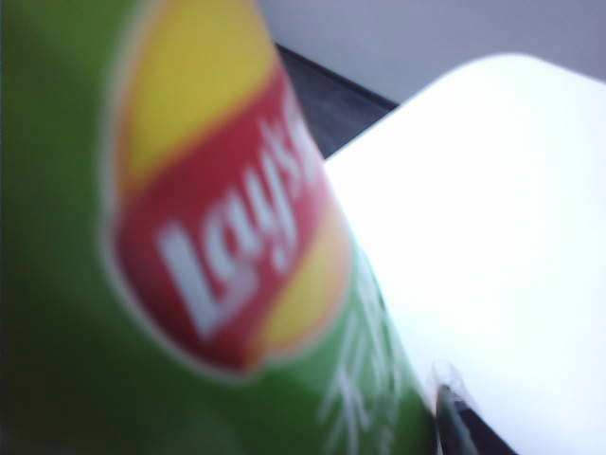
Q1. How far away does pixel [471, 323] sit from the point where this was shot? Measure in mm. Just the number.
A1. 210

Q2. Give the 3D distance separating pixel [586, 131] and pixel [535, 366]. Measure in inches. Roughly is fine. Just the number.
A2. 6

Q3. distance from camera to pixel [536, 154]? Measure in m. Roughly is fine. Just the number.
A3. 0.27

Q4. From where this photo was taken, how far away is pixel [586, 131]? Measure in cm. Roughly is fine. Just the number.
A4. 26

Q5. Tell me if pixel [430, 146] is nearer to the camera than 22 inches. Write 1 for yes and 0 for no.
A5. 1

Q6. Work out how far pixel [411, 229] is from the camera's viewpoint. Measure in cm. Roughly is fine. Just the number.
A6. 27

